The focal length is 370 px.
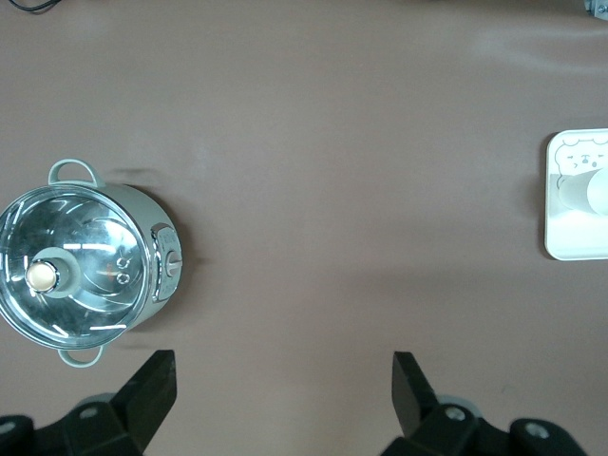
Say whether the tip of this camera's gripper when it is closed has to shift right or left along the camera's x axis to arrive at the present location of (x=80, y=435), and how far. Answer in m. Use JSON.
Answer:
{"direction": "left", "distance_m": 0.049}

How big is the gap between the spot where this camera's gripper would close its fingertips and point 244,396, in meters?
0.58

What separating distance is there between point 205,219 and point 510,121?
551 mm

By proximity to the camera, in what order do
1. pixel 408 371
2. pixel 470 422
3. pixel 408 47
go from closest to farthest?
pixel 470 422, pixel 408 371, pixel 408 47

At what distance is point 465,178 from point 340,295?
297mm

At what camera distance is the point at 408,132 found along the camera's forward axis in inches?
24.65

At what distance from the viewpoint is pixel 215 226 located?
0.65 metres

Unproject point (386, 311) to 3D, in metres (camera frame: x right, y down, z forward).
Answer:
(0.141, 0.141, 0.656)

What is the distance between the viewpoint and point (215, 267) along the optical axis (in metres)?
0.66

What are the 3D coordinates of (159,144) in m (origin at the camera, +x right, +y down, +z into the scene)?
(-0.257, -0.152, 0.638)

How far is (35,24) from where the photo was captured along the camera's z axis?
2.043ft

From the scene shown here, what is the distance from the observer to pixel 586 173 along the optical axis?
585 millimetres

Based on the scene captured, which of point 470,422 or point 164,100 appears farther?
point 164,100

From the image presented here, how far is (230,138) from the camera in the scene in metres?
0.63

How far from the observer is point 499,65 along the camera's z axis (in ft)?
2.01

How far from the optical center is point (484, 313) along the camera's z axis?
652 mm

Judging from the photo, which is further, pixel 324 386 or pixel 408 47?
pixel 324 386

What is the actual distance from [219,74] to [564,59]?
0.58 metres

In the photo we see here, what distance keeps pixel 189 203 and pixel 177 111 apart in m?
0.16

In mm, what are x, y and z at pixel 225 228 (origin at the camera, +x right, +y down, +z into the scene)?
(-143, -6, 649)

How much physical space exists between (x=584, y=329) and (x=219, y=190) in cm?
69.2

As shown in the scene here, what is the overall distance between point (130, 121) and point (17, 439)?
63.6 cm

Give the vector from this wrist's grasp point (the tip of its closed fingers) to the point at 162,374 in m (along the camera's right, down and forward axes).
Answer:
(-0.044, -0.008, -0.026)

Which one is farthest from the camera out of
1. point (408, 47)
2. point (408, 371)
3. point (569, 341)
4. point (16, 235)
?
point (569, 341)

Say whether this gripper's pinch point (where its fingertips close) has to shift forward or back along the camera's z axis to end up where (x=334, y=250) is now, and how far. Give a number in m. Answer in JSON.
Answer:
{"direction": "forward", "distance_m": 0.484}

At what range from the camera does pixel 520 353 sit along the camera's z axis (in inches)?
25.90
